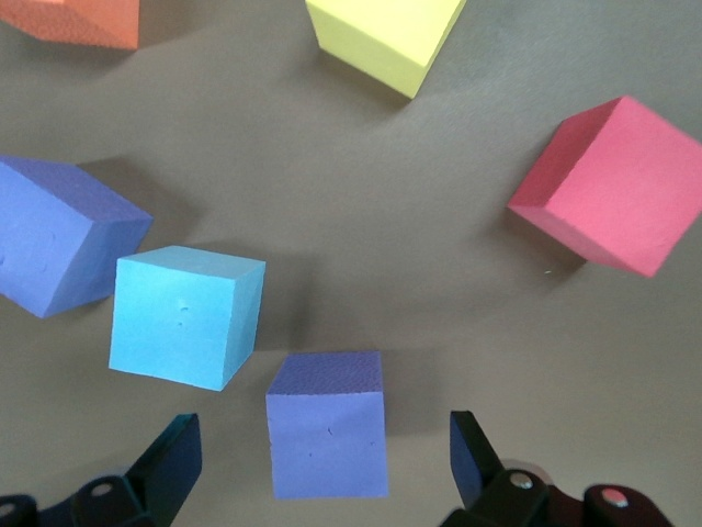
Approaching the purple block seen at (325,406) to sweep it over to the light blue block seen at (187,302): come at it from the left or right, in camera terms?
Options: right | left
right
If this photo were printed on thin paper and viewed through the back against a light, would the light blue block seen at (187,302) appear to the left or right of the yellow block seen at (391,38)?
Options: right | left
right
